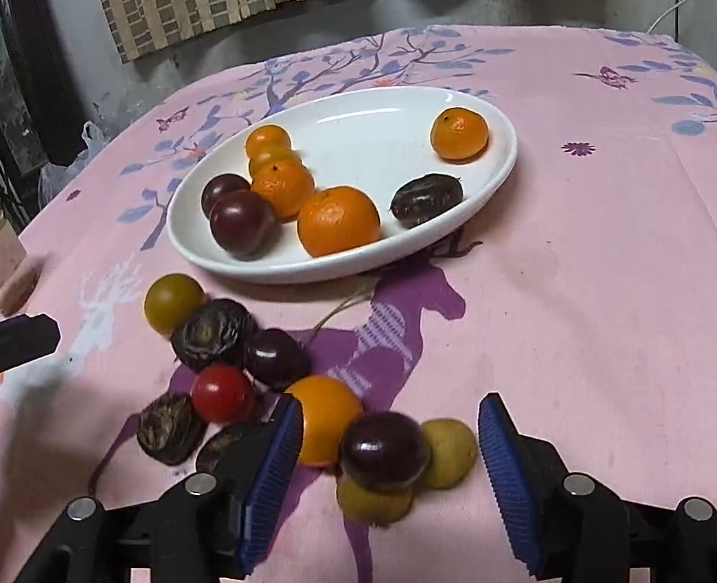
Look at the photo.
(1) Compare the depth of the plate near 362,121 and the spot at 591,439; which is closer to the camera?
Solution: The spot at 591,439 is closer.
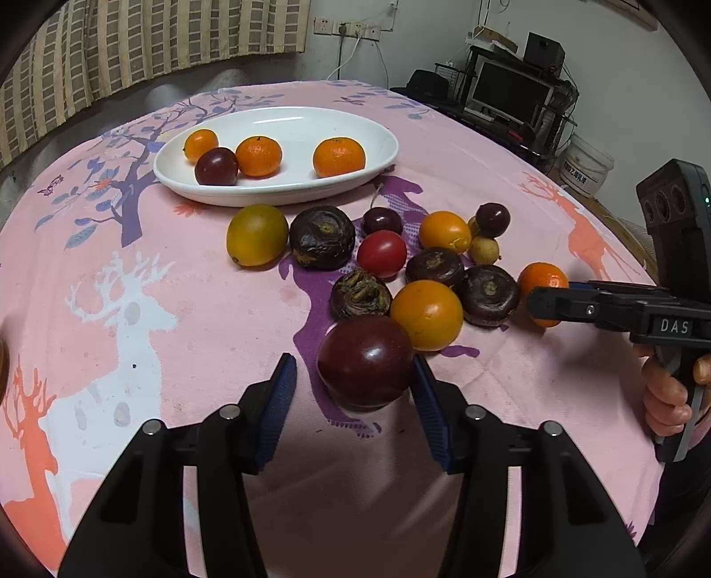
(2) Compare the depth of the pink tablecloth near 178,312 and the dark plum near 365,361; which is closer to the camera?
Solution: The dark plum is closer.
